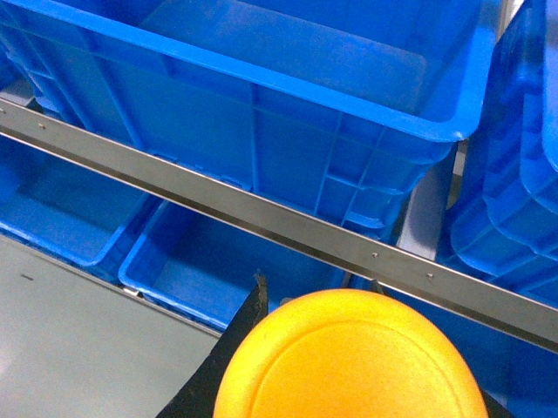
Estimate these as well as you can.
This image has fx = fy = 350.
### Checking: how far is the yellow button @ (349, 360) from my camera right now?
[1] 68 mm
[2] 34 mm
1

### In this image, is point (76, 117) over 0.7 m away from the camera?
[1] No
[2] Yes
1

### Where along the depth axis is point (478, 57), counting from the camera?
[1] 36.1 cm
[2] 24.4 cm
2

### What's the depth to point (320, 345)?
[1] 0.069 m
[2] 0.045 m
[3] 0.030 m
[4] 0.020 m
1

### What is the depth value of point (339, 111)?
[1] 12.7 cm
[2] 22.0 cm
2

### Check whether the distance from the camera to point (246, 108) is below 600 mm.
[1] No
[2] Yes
2

